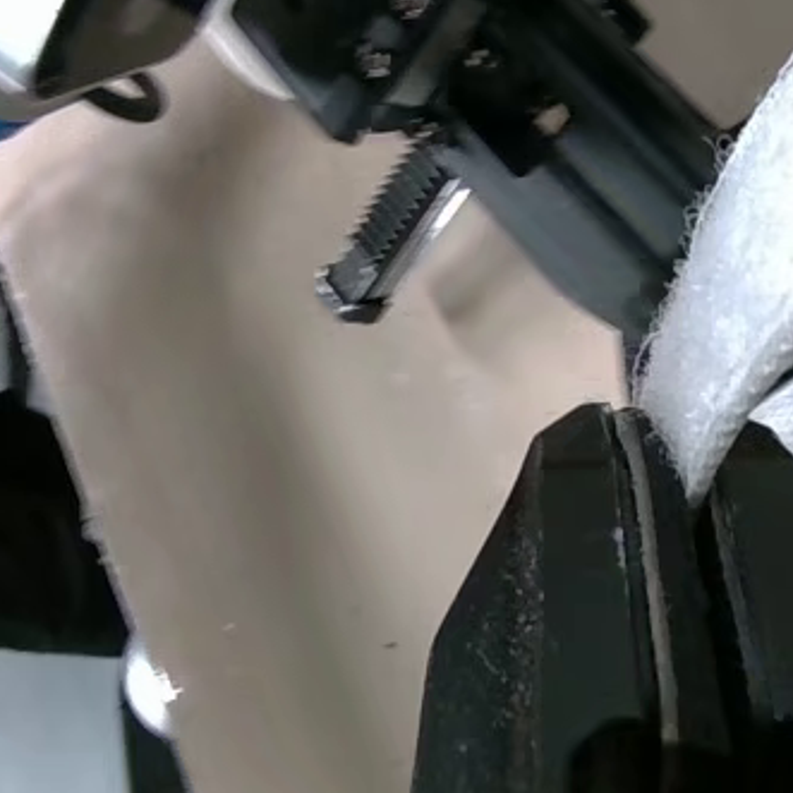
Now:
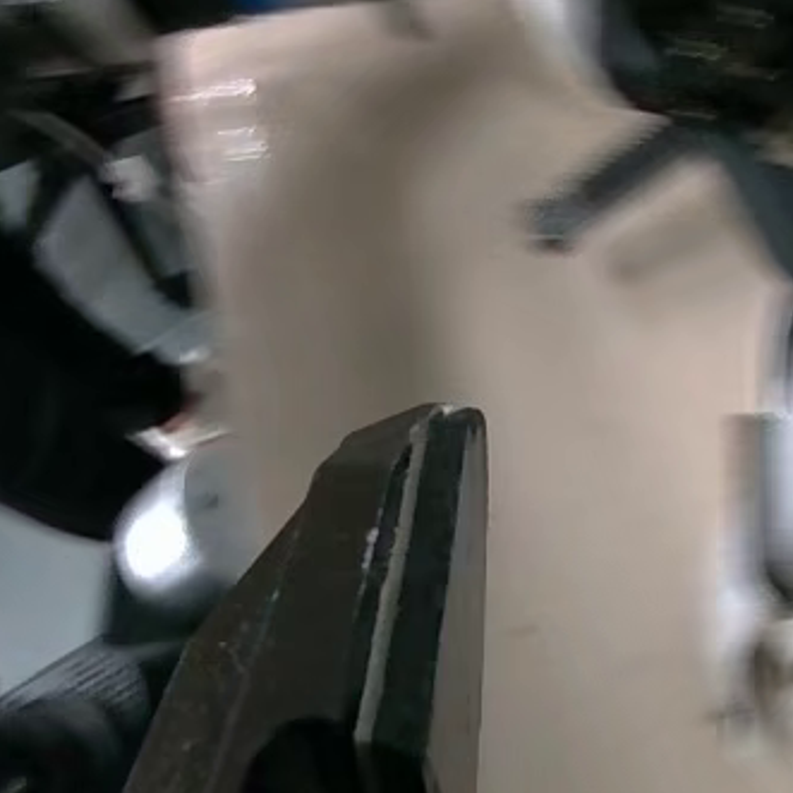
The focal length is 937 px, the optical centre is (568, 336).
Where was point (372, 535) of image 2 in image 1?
on the gripper
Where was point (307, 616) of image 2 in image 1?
on the gripper
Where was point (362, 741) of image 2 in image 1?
on the gripper
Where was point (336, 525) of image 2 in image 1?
on the gripper
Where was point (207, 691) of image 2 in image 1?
on the gripper
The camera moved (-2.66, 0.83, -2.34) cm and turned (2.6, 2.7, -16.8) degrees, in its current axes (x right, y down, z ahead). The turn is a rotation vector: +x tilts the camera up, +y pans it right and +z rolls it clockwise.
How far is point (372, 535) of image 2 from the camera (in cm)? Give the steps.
In image 1: it moves with the camera, so can't triangulate
Depth by eye ≈ 6.9 cm
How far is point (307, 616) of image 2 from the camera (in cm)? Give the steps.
In image 1: it moves with the camera, so can't triangulate
Depth by eye ≈ 6.3 cm
